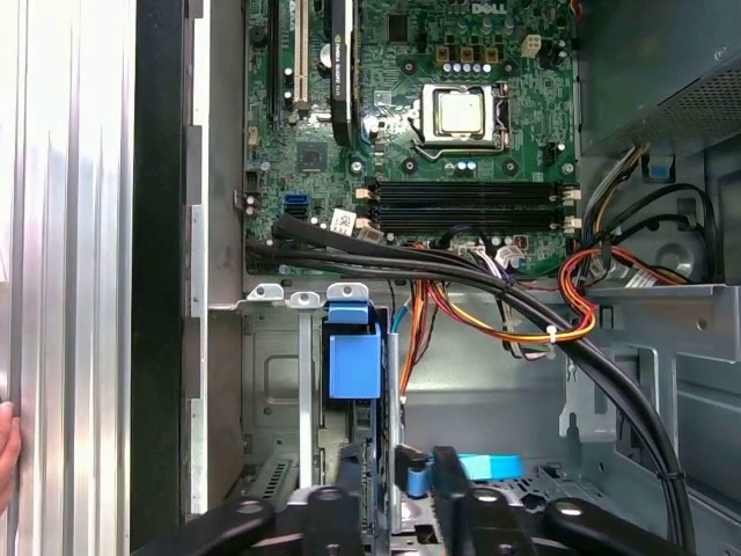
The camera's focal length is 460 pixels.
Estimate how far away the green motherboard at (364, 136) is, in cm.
34.4
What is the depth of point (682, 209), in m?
0.351
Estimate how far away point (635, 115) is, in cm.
28.3
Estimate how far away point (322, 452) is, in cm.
19.4
